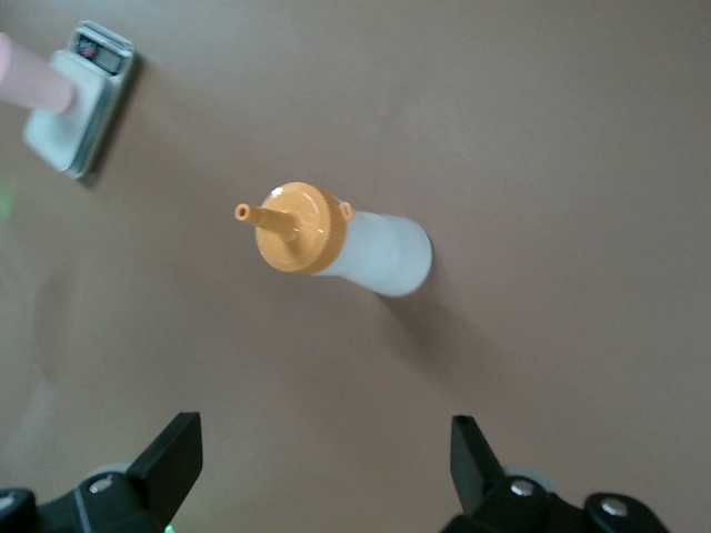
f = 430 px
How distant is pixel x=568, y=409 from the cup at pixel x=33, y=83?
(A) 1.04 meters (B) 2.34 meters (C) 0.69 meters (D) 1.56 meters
(C)
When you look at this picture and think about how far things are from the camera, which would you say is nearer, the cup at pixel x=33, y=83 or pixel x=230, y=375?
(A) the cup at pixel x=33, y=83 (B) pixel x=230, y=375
(B)
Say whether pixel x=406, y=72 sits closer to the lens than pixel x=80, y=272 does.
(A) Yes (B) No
(A)
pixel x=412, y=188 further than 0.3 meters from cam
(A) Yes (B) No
(A)
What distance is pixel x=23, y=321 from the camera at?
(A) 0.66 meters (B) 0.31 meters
(A)
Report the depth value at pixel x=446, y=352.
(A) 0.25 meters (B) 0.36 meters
(B)
